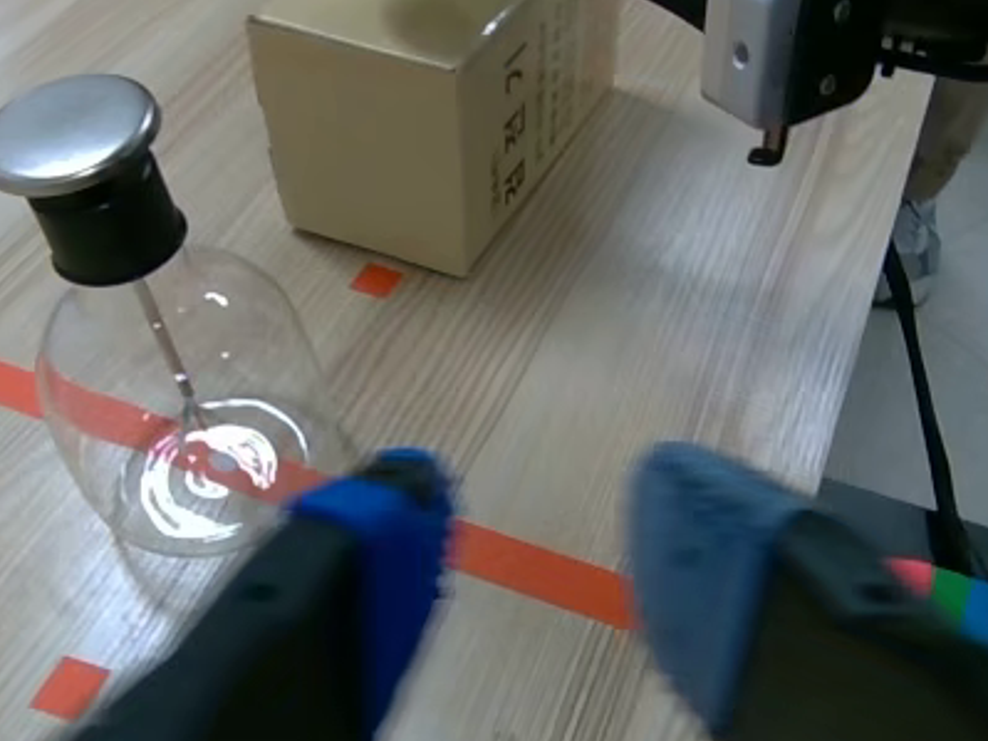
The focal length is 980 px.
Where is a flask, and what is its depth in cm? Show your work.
Pixel: (184, 400)
Opposite edges: (38, 370), (246, 260)
Apparent span = √((246 − 38)² + (370 − 260)²) = 235 px
Actual span ≈ 7.4 cm
Distance from the camera = focal length × actual span / apparent span = 980 × 7.4 / 235 = 30.9 cm
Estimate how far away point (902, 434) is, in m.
1.31
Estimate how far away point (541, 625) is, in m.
0.33
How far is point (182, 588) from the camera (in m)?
0.34
